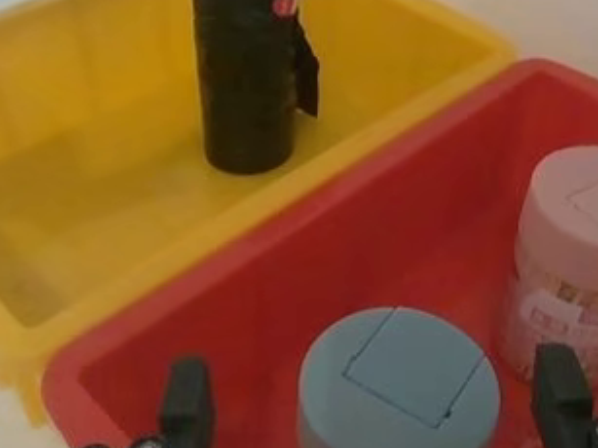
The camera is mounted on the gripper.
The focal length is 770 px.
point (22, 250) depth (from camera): 330 millimetres
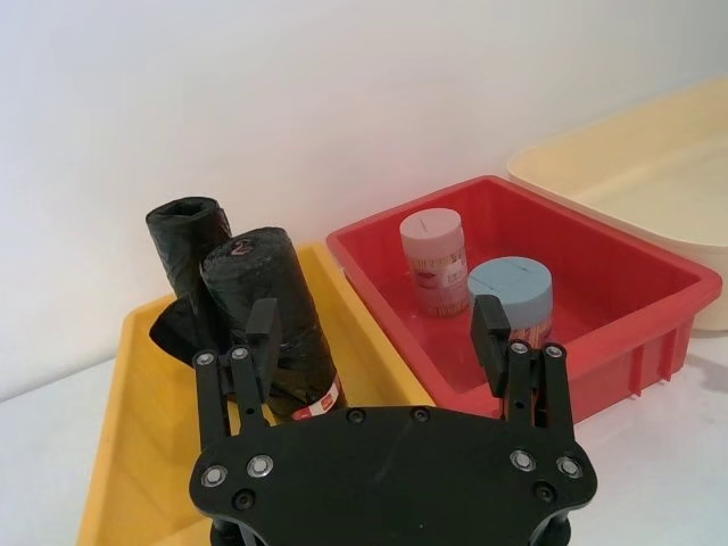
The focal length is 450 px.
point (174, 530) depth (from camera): 278 millimetres
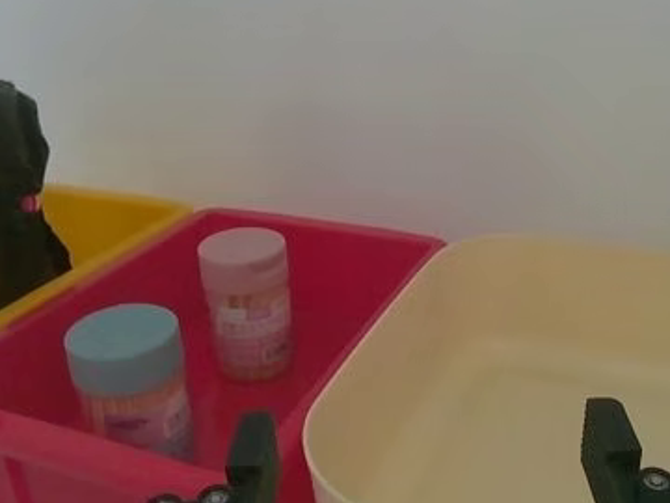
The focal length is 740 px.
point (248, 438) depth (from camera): 164 millimetres
